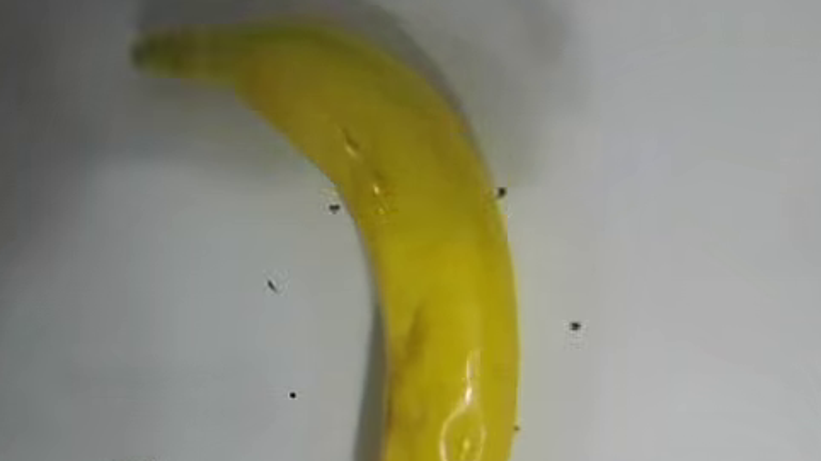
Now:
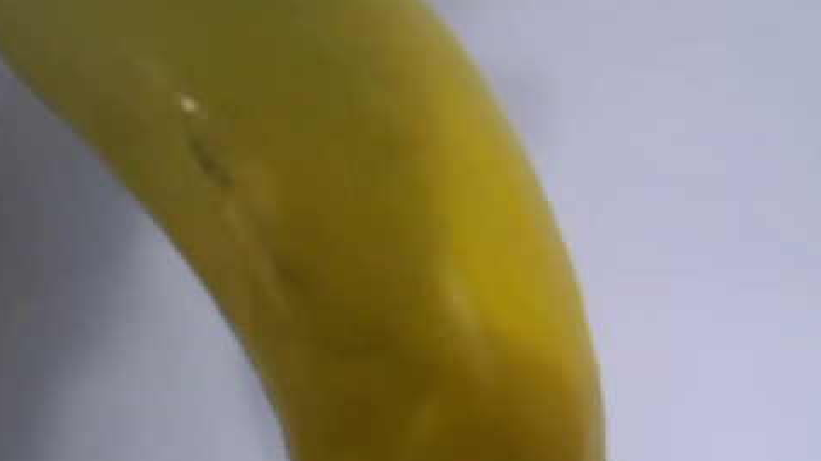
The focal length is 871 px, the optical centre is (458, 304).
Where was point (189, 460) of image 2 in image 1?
[121, 335]
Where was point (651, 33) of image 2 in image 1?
out of view
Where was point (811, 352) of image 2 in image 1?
[805, 209]
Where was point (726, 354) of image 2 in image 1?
[712, 213]
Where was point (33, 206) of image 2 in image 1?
out of view
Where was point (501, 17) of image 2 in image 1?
out of view
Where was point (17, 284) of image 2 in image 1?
out of view
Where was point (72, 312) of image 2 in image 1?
out of view
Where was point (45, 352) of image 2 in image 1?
out of view
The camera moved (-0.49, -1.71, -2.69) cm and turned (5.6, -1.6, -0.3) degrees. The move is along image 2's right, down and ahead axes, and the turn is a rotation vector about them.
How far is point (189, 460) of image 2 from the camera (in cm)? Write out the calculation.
Same point in image 1: (121, 335)
Lens distortion: small
Without the rotation = (121, 335) rotated by (-5.6, 1.6, 0.3) degrees = (146, 418)
Parallax in x = 146 - 189 = -43 px
Pixels from centre = 146 - 458 = -312 px
Depth = (focal length * move right - pixels from centre * move ahead) / parallax = (871 * (-0.49) - (-312) * (-2.69)) / (-43) = (-426.79 - 839.28) / (-43) = -1266.07 / (-43) = 29.4 cm
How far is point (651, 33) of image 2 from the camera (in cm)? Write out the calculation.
Same point in image 1: out of view, so can't triangulate
Depth: about 27.3 cm
